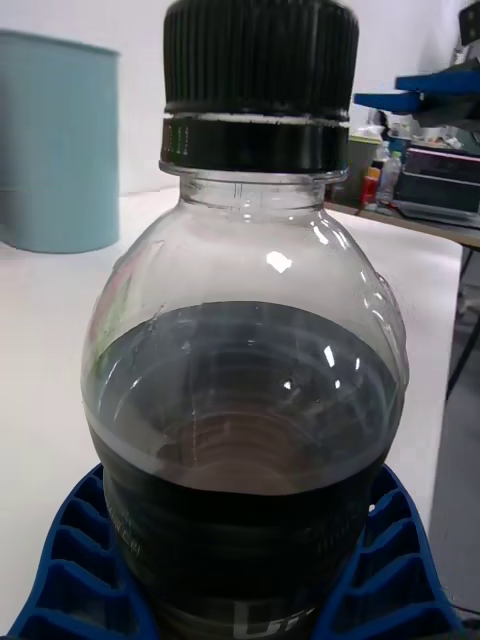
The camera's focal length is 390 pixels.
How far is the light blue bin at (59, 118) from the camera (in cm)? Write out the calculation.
Real size ≈ 22.1 cm
Edge pixels: (59, 40), (59, 252)
Size in pixels = 252 - 40 = 212 px
Depth = focal length · real size / size in pixels = 390 · 22.1 / 212 = 40.7 cm
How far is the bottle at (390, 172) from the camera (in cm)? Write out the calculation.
Real size ≈ 22.3 cm
Edge pixels: (382, 203), (397, 152)
Size in pixels = √((397 - 382)² + (203 - 152)²) = 53 px
Depth = focal length · real size / size in pixels = 390 · 22.3 / 53 = 164.1 cm
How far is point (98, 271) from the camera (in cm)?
45.9
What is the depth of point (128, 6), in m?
0.607
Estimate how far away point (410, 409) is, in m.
0.303
